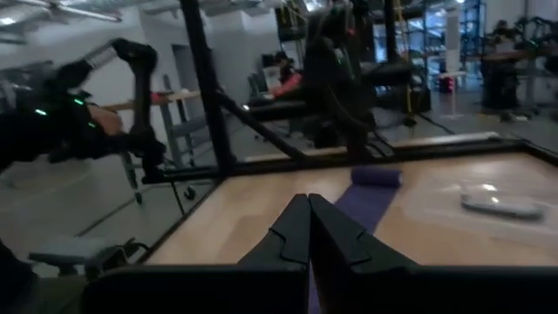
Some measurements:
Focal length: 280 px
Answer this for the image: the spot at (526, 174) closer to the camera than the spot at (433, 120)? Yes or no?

Yes.

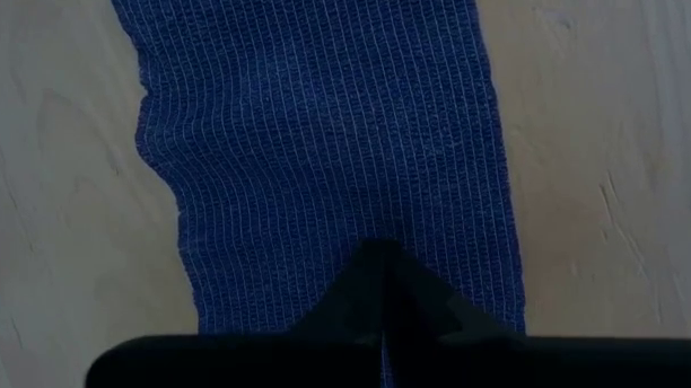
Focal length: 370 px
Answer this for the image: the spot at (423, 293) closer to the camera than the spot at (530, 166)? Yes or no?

Yes.

